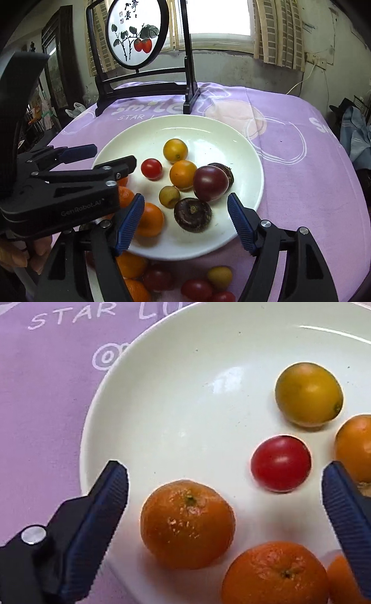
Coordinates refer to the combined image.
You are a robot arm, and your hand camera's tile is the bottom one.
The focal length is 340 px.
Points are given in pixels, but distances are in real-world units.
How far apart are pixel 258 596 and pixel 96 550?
0.07 metres

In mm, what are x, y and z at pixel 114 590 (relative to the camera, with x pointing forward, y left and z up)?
(170, 38, -74)

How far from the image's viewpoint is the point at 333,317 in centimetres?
22.9

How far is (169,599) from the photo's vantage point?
5.60 inches

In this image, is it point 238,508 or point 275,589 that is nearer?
point 275,589

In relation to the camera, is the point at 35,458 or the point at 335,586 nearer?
the point at 335,586

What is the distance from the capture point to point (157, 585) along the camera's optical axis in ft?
0.48

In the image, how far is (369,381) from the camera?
0.21 m

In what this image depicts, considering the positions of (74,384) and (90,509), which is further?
(74,384)

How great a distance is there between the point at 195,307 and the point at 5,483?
0.18m

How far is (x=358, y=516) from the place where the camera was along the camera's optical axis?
3.39 inches

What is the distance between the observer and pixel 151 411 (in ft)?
0.68

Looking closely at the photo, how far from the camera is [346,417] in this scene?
204 millimetres

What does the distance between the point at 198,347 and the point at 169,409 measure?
0.05 metres

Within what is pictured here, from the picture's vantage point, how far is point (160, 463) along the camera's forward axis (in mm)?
197

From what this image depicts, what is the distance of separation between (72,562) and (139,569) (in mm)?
74

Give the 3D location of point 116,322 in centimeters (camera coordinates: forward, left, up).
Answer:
(26.5, 5.9, 10.5)
